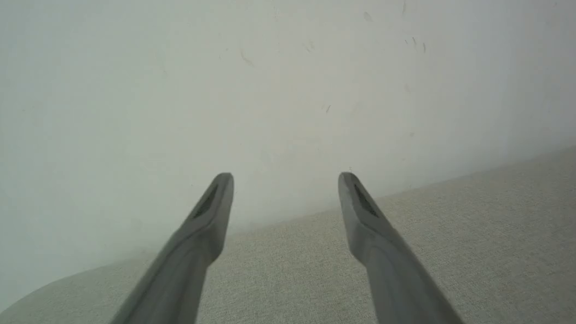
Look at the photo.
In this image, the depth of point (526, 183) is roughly 33 cm.
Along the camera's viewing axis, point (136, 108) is 36 cm out.
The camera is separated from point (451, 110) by 46 cm.
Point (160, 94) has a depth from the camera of 36 cm.
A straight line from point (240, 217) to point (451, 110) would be 41 cm long.
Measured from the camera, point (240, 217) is 46 cm away.
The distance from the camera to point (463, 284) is 23 cm.
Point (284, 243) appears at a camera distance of 35 cm.
